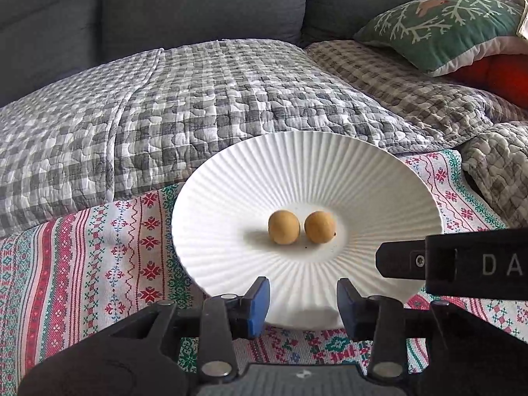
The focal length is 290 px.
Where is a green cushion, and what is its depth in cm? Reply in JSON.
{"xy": [443, 31], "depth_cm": 36.1}
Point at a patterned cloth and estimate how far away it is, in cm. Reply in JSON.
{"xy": [84, 270], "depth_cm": 19.8}
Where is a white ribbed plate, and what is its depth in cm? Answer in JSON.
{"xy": [377, 201], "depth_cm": 25.4}
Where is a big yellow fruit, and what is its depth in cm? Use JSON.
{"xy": [284, 227], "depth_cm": 22.2}
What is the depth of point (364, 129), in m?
0.311
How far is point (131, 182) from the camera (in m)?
0.260
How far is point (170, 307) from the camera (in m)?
0.090
